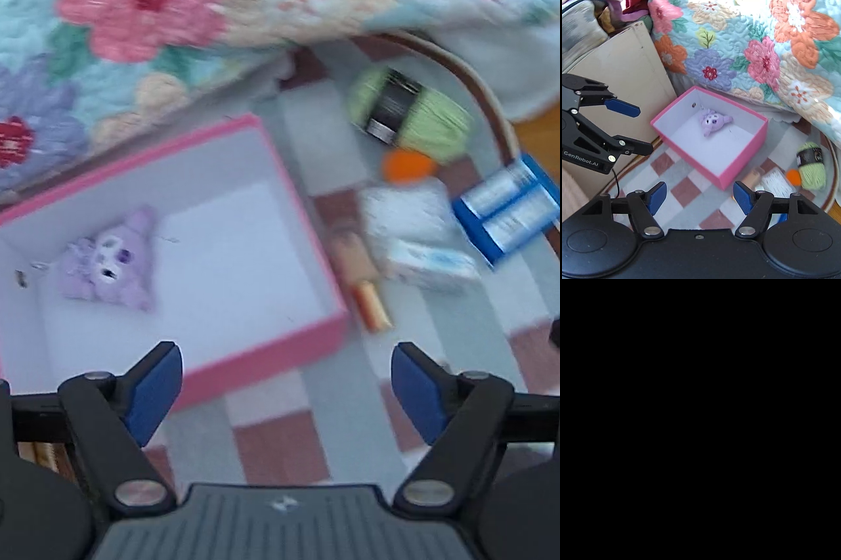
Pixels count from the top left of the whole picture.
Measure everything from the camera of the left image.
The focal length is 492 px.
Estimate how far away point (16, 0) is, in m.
0.33
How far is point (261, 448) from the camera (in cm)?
38.7
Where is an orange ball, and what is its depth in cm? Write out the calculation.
Location: (407, 163)
Opposite edges: (381, 164), (435, 172)
Size in pixels = √((435 − 381)² + (172 − 164)²) = 55 px
Actual size ≈ 5.4 cm
Distance from the camera = focal length × actual size / size in pixels = 492 × 5.4 / 55 = 48.3 cm
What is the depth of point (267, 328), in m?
0.44
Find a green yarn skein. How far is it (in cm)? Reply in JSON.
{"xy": [407, 111], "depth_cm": 44.7}
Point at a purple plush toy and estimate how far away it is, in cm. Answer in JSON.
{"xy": [111, 264], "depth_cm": 43.8}
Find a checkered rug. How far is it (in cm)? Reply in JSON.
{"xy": [276, 442], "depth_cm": 38.8}
